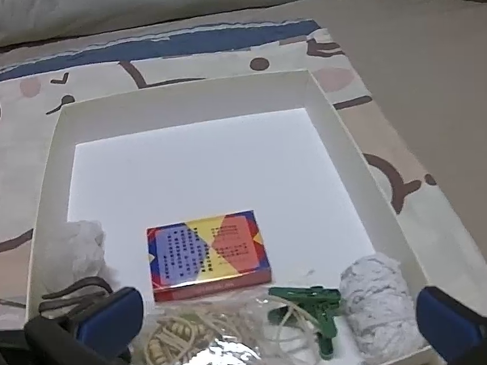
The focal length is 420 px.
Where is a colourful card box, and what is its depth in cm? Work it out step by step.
Location: (208, 255)
Endpoints: (149, 266), (264, 245)
Apparent size = sqrt((264 - 149)**2 + (266 - 245)**2) = 117 px
Physical size ~ 9.0 cm
Distance = focal length * physical size / apparent size = 420 * 9.0 / 117 = 32.3 cm
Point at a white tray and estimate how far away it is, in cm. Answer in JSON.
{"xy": [183, 99], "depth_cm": 43.5}
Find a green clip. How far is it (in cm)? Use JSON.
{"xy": [314, 312], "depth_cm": 28.6}
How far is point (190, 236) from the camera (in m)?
0.33
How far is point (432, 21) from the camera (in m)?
0.69
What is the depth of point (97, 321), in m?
0.10
